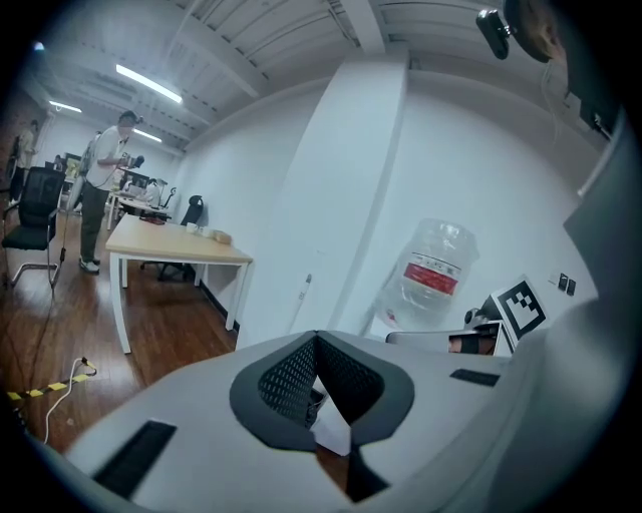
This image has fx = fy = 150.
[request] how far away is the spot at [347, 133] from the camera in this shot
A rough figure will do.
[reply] About 27 inches.
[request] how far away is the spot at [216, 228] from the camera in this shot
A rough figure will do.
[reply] About 64 inches.
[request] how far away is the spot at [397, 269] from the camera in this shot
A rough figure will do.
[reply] About 25 inches.
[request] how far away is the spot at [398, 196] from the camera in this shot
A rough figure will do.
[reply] About 31 inches.
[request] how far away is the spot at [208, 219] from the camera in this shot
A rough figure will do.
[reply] About 70 inches.
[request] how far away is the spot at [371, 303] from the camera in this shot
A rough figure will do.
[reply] About 32 inches.
